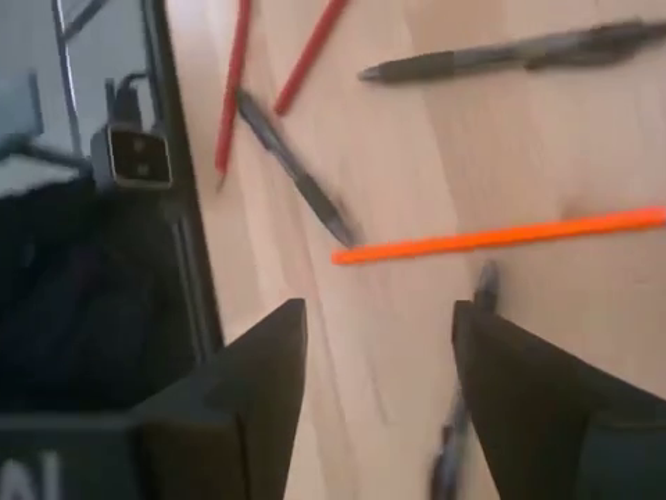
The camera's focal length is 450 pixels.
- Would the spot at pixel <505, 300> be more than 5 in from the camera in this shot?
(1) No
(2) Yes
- 2
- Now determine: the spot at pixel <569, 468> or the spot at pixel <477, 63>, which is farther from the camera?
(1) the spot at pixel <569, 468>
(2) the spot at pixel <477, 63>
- 2
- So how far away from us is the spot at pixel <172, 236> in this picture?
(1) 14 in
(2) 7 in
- 1
